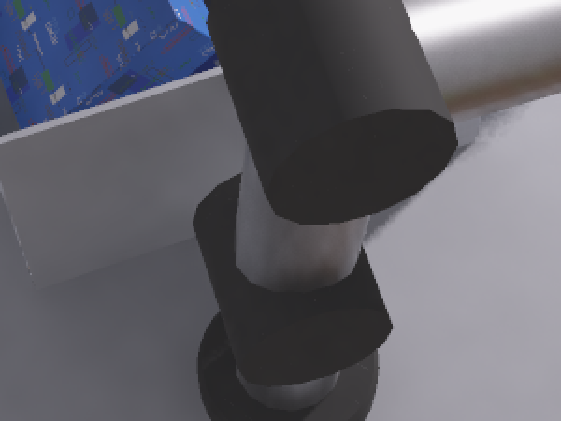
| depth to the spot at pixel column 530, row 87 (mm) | 850 |
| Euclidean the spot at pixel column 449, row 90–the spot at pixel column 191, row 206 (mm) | 407 |
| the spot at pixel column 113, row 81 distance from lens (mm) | 1061 |
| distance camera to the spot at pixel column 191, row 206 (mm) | 1168 |
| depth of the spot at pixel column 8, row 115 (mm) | 1267 |
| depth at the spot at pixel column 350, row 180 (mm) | 778 |
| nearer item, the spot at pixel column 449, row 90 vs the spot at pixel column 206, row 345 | spot at pixel column 449, row 90 |
